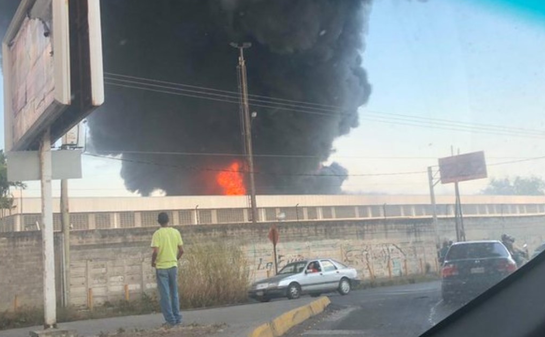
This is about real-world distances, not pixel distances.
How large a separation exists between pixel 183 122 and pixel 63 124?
1713cm

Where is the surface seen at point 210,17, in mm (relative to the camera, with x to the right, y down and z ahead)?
(-1791, -4396, 17858)

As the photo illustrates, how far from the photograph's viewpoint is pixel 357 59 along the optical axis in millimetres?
14100

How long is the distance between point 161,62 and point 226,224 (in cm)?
743

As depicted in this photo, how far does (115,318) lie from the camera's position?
8273 mm

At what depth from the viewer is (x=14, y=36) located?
7599mm

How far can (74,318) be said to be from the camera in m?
9.17

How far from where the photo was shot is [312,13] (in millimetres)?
15193

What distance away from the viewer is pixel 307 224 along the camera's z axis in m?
12.6

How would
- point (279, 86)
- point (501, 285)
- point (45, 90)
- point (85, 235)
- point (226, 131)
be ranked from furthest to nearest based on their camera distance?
point (226, 131)
point (279, 86)
point (85, 235)
point (45, 90)
point (501, 285)

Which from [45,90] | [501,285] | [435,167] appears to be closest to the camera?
[501,285]

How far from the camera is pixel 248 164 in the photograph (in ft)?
77.8

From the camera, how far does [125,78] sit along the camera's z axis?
1885 centimetres

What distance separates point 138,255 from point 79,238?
5.00 feet

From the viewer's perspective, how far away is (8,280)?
13.9 meters

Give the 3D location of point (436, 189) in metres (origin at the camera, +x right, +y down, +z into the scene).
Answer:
(1.36, 0.17, 5.05)

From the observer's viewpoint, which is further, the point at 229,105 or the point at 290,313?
the point at 229,105

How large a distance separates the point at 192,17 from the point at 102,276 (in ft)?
26.4

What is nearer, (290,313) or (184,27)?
(290,313)

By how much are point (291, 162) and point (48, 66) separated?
1810 centimetres

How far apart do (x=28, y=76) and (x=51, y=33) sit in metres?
1.04

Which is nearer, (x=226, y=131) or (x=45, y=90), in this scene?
(x=45, y=90)

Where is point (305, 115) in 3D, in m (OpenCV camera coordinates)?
(0.93, -1.50, 17.42)
